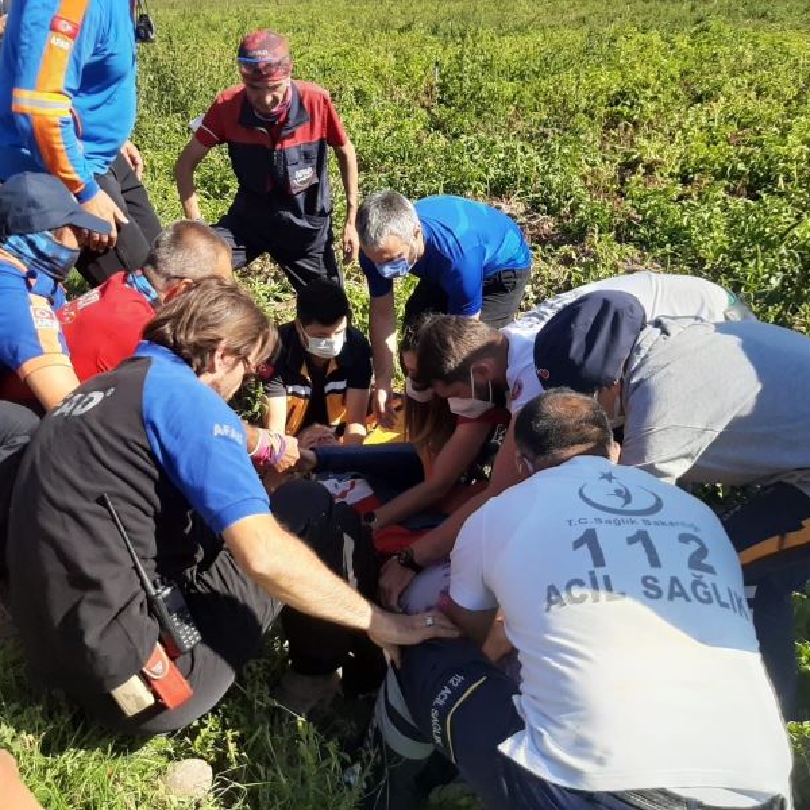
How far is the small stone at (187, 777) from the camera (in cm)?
247.9
